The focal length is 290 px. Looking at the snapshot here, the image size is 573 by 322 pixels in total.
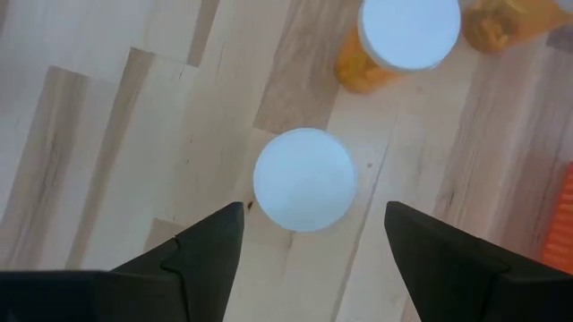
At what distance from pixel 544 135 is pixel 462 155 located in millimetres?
63

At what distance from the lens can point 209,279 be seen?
0.239 ft

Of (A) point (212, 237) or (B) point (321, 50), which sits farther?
(B) point (321, 50)

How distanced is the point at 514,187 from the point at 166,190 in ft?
0.78

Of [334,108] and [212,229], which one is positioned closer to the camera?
[212,229]

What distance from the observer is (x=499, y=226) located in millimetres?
201

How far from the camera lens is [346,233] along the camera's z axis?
193mm

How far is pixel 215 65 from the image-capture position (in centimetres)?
18.5

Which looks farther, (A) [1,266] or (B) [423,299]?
(A) [1,266]

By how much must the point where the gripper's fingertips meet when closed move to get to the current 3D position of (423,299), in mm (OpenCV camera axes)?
(28, 20, -28)

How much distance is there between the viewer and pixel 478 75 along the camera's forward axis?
198 millimetres

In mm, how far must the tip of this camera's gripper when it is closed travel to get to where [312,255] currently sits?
93

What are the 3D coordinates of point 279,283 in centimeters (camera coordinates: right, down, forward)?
(-0.5, 7.9, 19.0)

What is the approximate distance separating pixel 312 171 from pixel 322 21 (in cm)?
11.8

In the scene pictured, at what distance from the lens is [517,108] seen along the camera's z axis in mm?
200

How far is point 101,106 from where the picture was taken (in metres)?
0.18

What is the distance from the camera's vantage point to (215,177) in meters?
0.19

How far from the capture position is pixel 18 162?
0.18 meters

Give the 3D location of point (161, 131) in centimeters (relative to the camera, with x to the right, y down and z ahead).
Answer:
(-7.9, -2.0, 18.3)

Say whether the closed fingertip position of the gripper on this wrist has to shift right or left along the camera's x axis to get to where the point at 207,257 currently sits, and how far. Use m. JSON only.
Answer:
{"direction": "left", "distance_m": 0.030}

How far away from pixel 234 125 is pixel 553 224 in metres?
0.23

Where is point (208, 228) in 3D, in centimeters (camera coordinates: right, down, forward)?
(-2.2, 1.8, 8.0)

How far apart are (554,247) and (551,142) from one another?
72mm

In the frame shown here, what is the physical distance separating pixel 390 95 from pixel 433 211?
84 mm

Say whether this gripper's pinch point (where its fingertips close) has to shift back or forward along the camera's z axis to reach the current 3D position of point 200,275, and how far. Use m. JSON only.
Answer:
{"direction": "back", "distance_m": 0.041}
